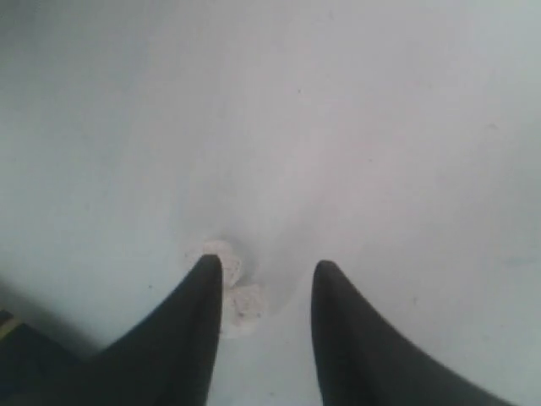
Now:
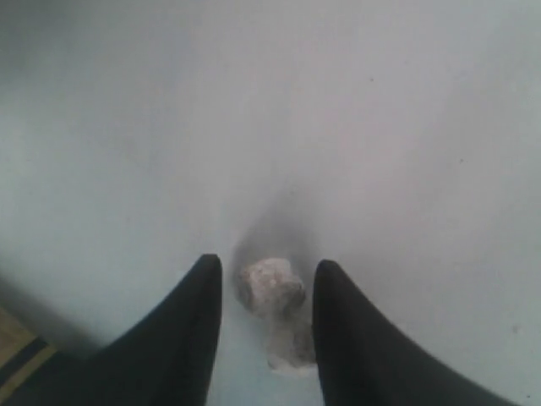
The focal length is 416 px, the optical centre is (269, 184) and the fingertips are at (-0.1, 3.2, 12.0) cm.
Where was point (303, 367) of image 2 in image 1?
[244, 326]
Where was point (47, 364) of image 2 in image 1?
[13, 332]
